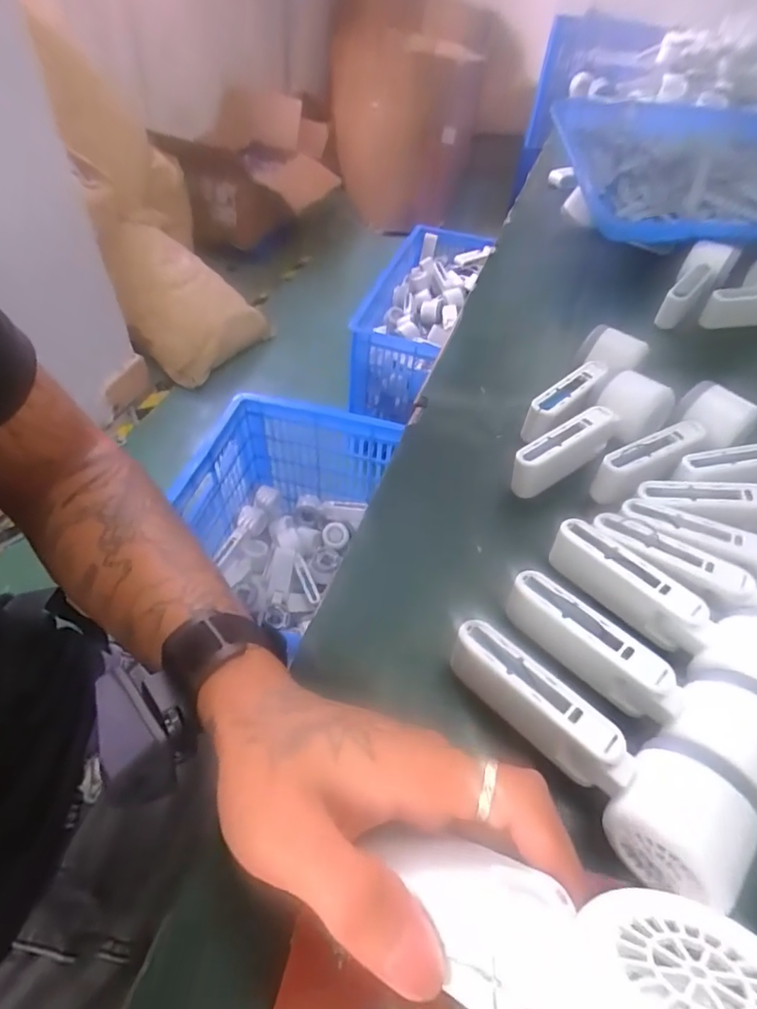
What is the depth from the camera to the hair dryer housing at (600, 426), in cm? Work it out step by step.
Opposite edges: (511, 482), (673, 392)
True size parallel to the image plane ≈ 15.5 cm
Apparent size = sqrt((673 - 511)^2 + (482 - 392)^2) = 185 px
Focal length ≈ 510 px
Distance from the camera = focal length * true size / apparent size = 510 * 15.5 / 185 = 42.7 cm
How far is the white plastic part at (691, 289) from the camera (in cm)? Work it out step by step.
Opposite edges: (720, 243), (664, 330)
True size parallel to the image plane ≈ 12.2 cm
Apparent size = sqrt((720 - 664)^2 + (330 - 243)^2) = 103 px
Distance from the camera = focal length * true size / apparent size = 510 * 12.2 / 103 = 60.4 cm
